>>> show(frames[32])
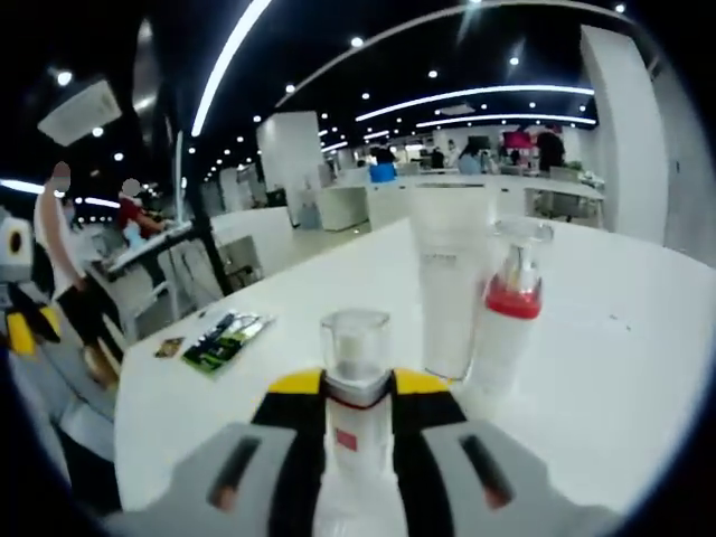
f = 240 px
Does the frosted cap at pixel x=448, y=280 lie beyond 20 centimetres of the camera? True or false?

False.

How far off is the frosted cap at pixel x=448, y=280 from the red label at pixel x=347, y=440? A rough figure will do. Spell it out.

Eleven centimetres.

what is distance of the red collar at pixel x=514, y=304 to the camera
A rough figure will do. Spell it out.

Eleven centimetres.

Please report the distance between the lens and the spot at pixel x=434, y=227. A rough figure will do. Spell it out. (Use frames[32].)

Fourteen centimetres.

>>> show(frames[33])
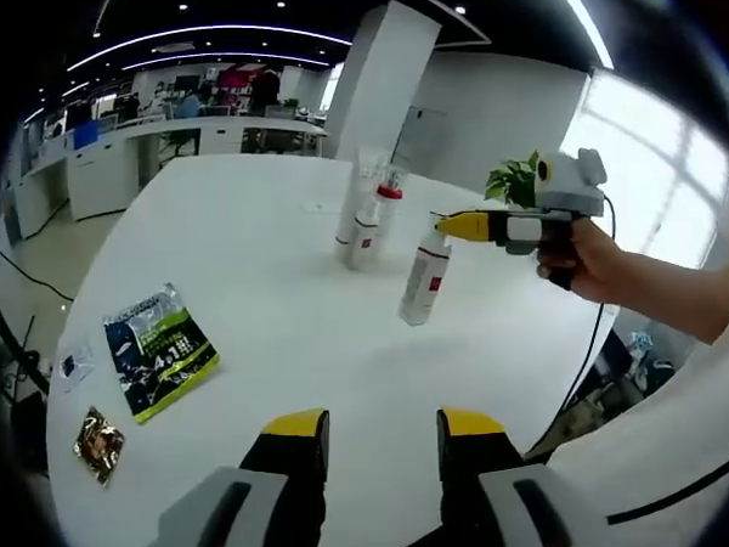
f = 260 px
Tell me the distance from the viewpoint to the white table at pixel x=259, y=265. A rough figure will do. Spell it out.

Thirty-six centimetres.

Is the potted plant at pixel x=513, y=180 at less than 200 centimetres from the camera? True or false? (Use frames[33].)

True.

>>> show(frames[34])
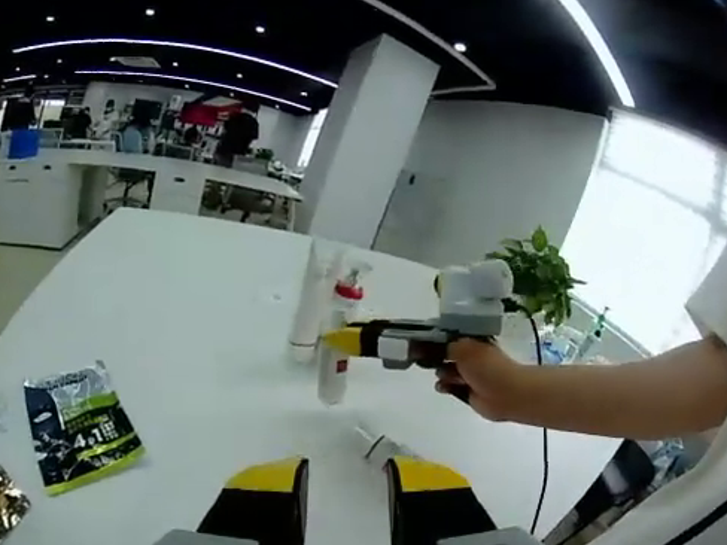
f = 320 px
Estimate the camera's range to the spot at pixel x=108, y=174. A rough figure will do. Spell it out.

Two hundred thirty-five centimetres.

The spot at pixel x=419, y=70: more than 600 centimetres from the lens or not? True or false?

False.

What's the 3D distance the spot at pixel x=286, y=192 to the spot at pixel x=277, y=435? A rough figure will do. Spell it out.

Two hundred forty-two centimetres.

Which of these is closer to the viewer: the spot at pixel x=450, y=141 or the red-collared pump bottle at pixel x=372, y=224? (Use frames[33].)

The red-collared pump bottle at pixel x=372, y=224.

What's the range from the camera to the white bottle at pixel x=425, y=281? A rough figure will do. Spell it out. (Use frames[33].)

Twenty-six centimetres.

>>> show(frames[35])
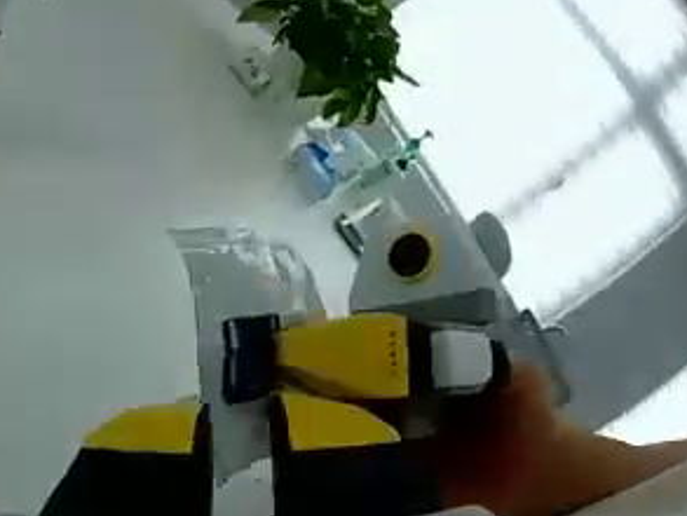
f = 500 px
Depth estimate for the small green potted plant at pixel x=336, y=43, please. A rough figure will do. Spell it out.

Ninety-two centimetres.

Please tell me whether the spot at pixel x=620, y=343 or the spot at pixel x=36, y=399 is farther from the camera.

The spot at pixel x=620, y=343.

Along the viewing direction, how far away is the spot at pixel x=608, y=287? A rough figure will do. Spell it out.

Two hundred twenty-one centimetres.

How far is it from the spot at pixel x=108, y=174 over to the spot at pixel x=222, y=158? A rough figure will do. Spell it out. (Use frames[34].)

One hundred forty-three centimetres.

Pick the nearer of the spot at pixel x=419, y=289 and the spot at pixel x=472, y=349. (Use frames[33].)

The spot at pixel x=419, y=289.

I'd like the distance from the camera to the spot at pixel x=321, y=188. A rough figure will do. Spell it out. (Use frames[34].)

Two hundred seventy-six centimetres.

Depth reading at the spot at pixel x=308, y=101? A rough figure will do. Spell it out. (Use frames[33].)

Four hundred fifty-seven centimetres.

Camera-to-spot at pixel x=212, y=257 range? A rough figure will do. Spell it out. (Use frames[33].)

Thirty-five centimetres.

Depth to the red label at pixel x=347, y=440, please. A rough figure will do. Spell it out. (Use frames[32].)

Nine centimetres.

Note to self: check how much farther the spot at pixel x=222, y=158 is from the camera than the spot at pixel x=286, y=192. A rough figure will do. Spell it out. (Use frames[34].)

Ninety-one centimetres.

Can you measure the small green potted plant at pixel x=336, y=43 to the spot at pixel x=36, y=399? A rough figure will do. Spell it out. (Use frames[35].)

Eighty-eight centimetres.

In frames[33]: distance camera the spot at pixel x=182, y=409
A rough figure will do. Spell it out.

Seventeen centimetres.

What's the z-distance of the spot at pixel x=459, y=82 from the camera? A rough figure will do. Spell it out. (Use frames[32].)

Three hundred nineteen centimetres.

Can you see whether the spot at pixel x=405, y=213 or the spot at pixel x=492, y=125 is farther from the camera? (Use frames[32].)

The spot at pixel x=492, y=125.

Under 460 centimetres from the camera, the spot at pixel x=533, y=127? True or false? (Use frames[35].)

True.

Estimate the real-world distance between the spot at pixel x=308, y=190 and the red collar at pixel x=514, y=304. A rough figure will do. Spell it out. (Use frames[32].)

Four hundred twenty-seven centimetres.

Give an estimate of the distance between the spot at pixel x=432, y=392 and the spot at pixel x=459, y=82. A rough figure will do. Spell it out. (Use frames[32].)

Five hundred fourteen centimetres.

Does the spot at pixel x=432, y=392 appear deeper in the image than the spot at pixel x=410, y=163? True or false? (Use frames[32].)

False.

